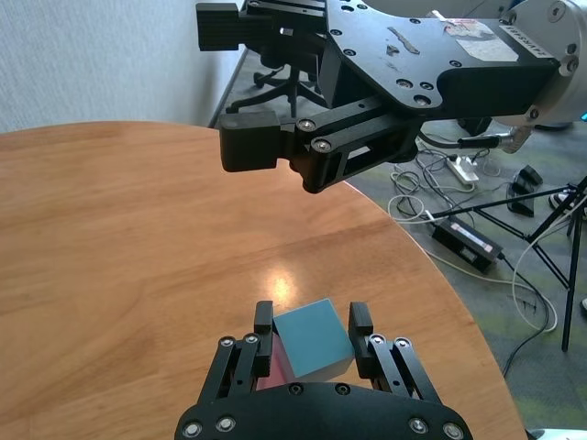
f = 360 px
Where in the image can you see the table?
(138, 238)

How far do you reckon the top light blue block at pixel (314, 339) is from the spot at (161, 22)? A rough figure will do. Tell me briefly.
~109 cm

